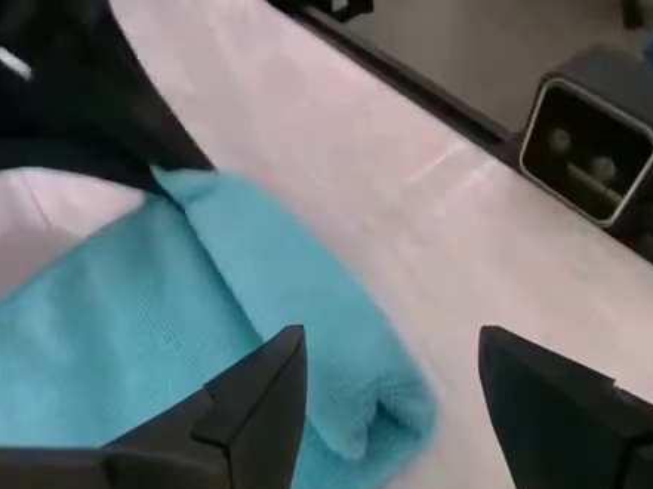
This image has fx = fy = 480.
TCP approach distance the turquoise towel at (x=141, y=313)	7.0 cm
sideways offset of the turquoise towel from fingertips	left: 9.2 cm
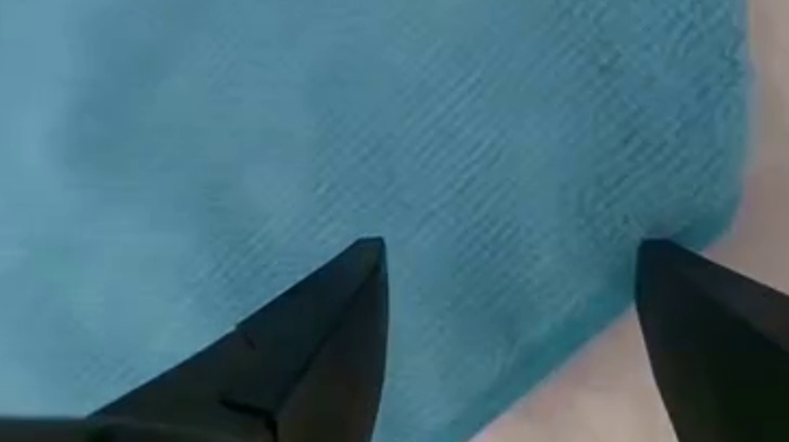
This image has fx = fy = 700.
TCP approach distance the turquoise towel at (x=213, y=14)	3.8 cm
sideways offset of the turquoise towel from fingertips	left: 5.6 cm
